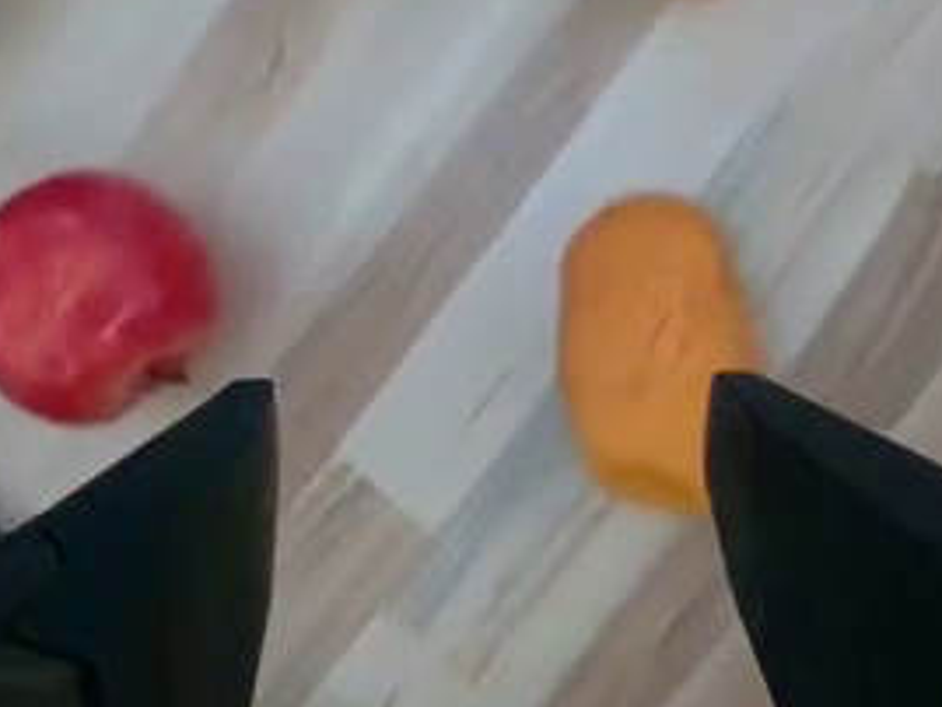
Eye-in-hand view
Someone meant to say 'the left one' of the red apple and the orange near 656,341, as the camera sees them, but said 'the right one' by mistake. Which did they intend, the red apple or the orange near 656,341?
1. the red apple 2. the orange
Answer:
1
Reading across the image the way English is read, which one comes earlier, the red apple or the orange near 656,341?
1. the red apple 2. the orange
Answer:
1
